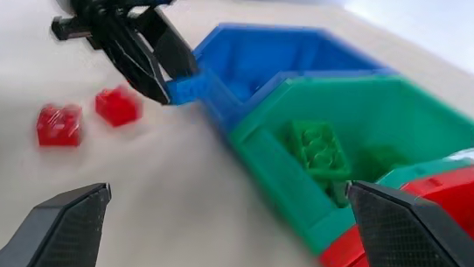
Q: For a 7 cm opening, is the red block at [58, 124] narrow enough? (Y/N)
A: Y.
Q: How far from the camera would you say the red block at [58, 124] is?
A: Around 27.1 cm.
